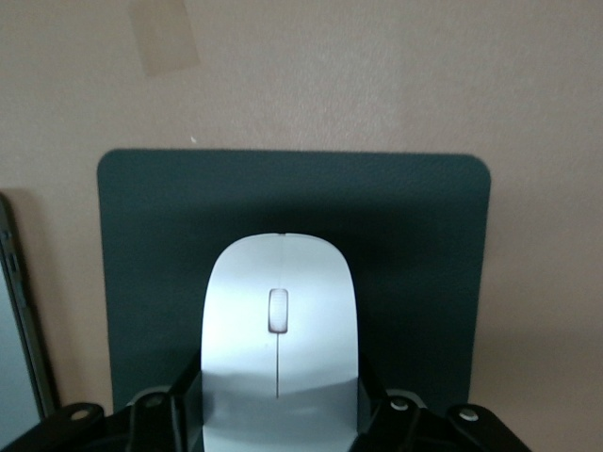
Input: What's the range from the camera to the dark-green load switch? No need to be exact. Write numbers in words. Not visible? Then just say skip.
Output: skip
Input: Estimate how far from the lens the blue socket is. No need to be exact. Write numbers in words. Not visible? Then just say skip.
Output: skip
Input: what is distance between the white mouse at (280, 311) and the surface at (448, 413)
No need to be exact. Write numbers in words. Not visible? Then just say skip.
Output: Six centimetres.
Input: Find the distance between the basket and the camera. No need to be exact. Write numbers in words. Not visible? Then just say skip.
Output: skip
